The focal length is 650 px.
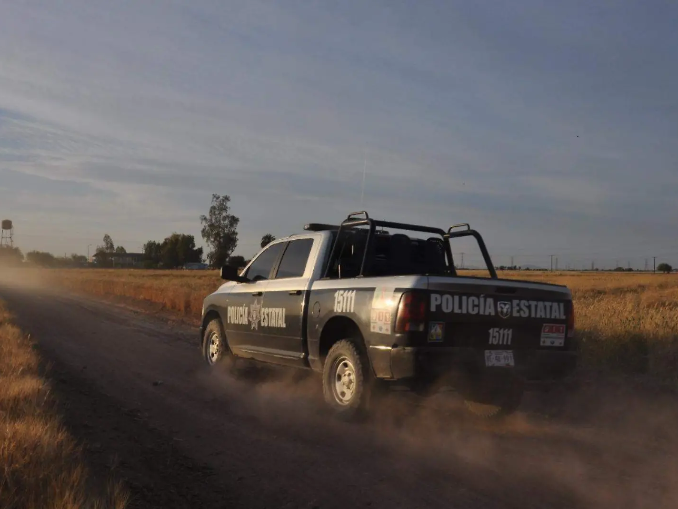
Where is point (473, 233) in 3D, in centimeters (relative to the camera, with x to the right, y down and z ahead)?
(160, -25, 789)

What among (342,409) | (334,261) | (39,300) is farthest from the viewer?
(39,300)

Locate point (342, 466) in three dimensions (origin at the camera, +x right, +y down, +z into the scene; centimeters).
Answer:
(2, 162, 496)

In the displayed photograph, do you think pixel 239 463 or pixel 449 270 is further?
pixel 449 270

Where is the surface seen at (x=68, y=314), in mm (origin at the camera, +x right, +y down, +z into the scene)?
(-8006, 1771, 18674)

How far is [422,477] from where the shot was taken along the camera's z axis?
15.6ft

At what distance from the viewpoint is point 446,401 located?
7566mm

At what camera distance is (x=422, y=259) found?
25.7 ft

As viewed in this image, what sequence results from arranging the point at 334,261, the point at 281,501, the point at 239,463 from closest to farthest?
1. the point at 281,501
2. the point at 239,463
3. the point at 334,261

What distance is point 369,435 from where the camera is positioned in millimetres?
5880

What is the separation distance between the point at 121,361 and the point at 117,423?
13.3 feet

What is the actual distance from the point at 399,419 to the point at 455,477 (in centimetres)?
182

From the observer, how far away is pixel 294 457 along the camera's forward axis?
5.16m

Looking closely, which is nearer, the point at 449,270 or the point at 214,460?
the point at 214,460

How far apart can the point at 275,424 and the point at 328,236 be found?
2.33 metres

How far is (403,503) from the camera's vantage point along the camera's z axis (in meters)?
4.22

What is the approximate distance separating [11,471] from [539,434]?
178 inches

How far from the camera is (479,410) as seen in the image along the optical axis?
6.81 meters

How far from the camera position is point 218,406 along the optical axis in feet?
22.8

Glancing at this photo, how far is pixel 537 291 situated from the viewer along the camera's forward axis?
6.34 m

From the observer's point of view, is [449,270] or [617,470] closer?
[617,470]

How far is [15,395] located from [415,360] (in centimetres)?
368

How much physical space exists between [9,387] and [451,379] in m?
4.26
